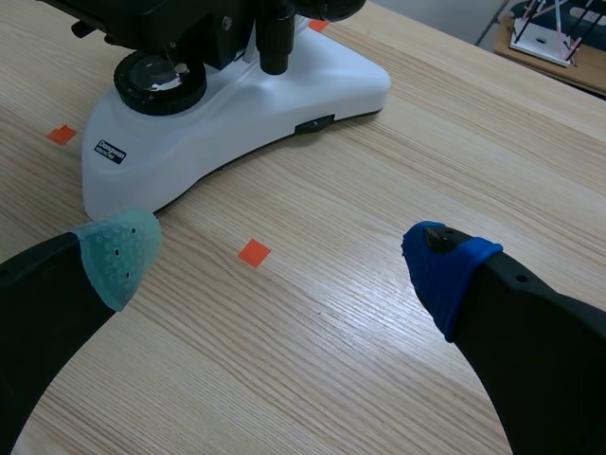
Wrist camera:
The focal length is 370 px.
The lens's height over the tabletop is 27.7 cm.
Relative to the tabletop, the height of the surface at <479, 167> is 0.0 cm.
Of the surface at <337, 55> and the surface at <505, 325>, the surface at <337, 55> is lower.
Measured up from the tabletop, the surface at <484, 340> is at 19.0 cm.
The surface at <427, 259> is 18.2 cm above the tabletop.
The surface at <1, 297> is 20.2 cm above the tabletop.
